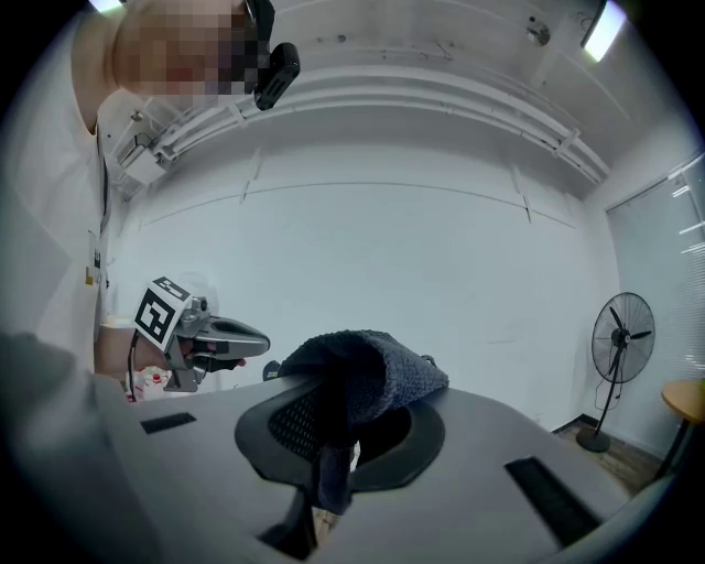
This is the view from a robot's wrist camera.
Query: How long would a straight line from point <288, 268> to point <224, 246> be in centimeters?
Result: Straight line: 67.4 cm.
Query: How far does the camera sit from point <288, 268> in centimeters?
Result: The camera is 108.8 cm from point <288, 268>.
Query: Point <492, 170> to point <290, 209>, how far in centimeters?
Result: Approximately 178.5 cm.
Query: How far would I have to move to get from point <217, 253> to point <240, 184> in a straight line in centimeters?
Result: Roughly 68.3 cm.
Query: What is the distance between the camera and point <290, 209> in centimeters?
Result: About 115.0 cm.
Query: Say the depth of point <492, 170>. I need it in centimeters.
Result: 105.9 cm.
